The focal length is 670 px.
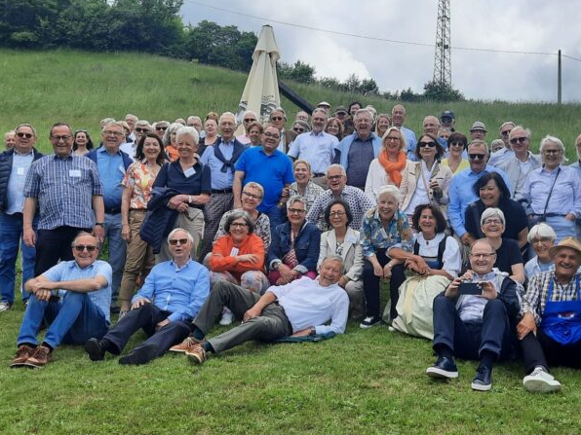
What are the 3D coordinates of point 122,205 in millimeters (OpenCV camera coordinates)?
(-1743, -122, 7110)

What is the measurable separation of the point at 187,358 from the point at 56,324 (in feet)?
3.86

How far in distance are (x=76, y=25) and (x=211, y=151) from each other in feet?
151

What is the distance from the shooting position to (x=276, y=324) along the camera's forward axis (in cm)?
581

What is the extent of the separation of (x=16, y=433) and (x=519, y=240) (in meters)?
4.44

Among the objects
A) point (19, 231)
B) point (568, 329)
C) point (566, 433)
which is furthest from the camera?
point (19, 231)

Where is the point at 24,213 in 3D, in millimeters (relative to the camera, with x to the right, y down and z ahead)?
(-2551, -38, 6630)

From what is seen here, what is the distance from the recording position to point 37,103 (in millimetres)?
31693

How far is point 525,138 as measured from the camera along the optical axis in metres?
7.01

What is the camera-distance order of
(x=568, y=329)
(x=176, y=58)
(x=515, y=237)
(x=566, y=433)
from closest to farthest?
(x=566, y=433) → (x=568, y=329) → (x=515, y=237) → (x=176, y=58)

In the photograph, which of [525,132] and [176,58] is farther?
[176,58]

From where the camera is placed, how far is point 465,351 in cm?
524

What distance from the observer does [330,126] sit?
9.11 m

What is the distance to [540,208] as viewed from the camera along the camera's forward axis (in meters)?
6.35

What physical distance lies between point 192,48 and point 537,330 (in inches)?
2105

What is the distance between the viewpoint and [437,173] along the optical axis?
7299mm

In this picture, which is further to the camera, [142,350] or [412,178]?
[412,178]

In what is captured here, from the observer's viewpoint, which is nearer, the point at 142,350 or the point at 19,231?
the point at 142,350

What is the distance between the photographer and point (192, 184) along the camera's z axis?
6.95 metres

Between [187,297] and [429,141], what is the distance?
309cm

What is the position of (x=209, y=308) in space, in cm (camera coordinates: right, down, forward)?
(-70, 79, 590)

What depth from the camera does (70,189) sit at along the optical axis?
654 cm

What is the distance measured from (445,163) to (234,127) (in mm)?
2483
